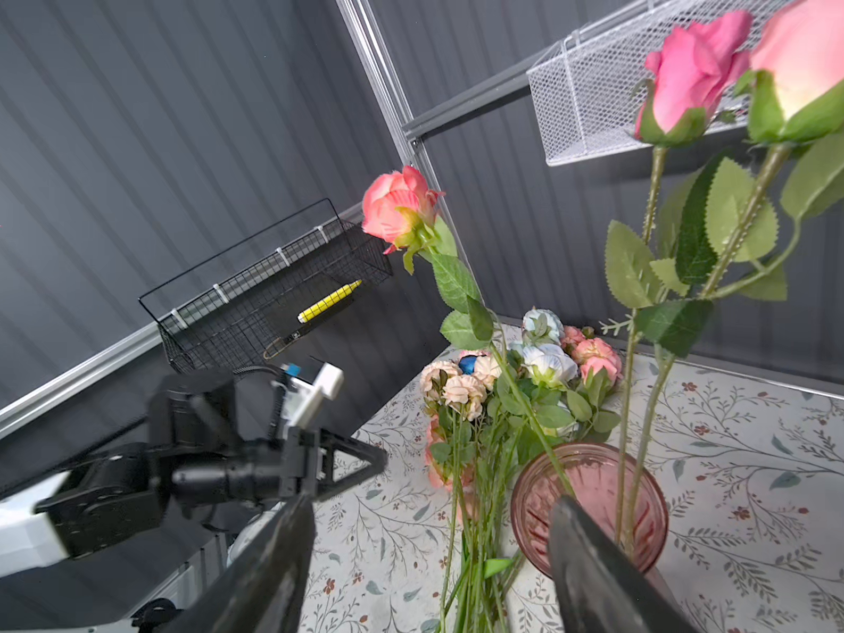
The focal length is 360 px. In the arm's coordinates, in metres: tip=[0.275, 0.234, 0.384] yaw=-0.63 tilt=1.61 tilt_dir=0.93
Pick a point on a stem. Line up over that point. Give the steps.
Stem: pixel (778, 153)
Spot straight below the gripper: below the picture
Offset right in the picture ~ 0.173 m
Offset up in the picture ~ 0.102 m
Picture right, in the arm's axes = (cos(yaw), sin(yaw)) = (cos(-0.63), sin(-0.63)) = (0.808, -0.589)
Picture up, in the arm's axes = (-sin(yaw), cos(yaw)) = (0.589, 0.808)
Move = offset right * picture right + offset up * picture up = 0.173 * (0.808, -0.589) + 0.102 * (0.589, 0.808) = (0.200, -0.019) m
Target = tip + move = (0.275, 0.234) + (0.200, -0.019) = (0.475, 0.215) m
Length of the move = sqrt(0.200**2 + (-0.019)**2) = 0.201 m
Lined up already (within 0.02 m)? 0.201 >= 0.02, so no
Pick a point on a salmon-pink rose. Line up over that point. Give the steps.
Salmon-pink rose: pixel (820, 36)
Spot straight below the gripper: below the picture
Offset right in the picture ~ 0.184 m
Offset up in the picture ~ 0.097 m
Picture right, in the arm's axes = (cos(yaw), sin(yaw)) = (cos(-0.63), sin(-0.63)) = (0.808, -0.589)
Picture up, in the arm's axes = (-sin(yaw), cos(yaw)) = (0.589, 0.808)
Move = offset right * picture right + offset up * picture up = 0.184 * (0.808, -0.589) + 0.097 * (0.589, 0.808) = (0.206, -0.030) m
Target = tip + move = (0.275, 0.234) + (0.206, -0.030) = (0.481, 0.204) m
Length of the move = sqrt(0.206**2 + (-0.030)**2) = 0.208 m
Lined up already (within 0.02 m)? 0.208 >= 0.02, so no
